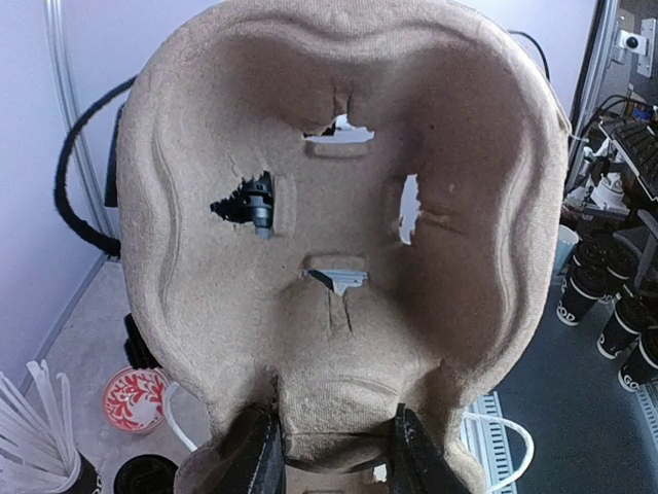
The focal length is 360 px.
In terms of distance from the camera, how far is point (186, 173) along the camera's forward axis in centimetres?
7.6

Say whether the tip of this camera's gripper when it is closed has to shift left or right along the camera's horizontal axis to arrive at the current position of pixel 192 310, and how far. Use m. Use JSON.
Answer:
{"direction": "left", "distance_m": 0.035}

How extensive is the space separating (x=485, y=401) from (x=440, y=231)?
1.824 feet

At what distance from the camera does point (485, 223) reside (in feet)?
0.263

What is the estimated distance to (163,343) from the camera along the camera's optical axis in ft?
0.247

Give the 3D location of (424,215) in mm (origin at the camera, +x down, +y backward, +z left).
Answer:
(-9, -105, -28)

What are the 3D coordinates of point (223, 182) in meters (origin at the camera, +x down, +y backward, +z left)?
(-0.017, -0.090, 0.027)

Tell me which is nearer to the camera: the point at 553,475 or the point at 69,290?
the point at 553,475

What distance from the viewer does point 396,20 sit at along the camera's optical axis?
0.065 meters

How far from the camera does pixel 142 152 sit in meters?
0.067

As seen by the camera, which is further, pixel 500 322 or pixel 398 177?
pixel 398 177

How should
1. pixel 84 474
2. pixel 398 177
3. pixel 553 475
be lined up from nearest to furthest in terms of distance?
1. pixel 398 177
2. pixel 84 474
3. pixel 553 475

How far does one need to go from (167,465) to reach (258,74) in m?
0.408

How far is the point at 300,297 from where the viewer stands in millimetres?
109

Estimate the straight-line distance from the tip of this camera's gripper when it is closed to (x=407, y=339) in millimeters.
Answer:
33

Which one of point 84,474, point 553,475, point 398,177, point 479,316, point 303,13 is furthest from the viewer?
point 553,475

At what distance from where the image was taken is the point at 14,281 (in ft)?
1.613

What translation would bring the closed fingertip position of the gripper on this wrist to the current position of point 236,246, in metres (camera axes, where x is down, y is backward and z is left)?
(-0.051, -0.006, 0.027)

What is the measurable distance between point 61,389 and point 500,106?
469 millimetres

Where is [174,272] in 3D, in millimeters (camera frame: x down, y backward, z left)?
(5, -76, 35)

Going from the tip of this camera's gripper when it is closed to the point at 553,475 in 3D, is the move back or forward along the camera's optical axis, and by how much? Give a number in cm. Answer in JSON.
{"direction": "forward", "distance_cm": 31.9}

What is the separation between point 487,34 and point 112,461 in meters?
0.619

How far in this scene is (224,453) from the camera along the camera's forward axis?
0.080 m

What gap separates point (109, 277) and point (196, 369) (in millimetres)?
793

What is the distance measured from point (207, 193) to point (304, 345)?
4.5cm

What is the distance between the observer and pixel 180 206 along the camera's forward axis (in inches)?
2.93

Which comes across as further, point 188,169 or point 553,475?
point 553,475
